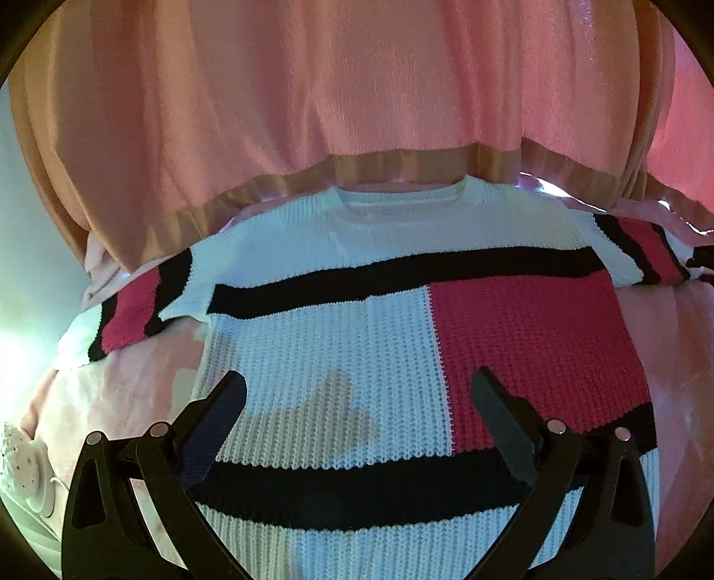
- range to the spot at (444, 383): 19.1 cm
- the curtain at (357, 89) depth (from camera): 28.3 cm
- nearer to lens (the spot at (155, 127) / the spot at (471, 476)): the spot at (471, 476)
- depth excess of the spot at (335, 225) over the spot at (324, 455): 18.5 cm
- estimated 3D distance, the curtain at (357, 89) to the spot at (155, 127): 28.9 cm
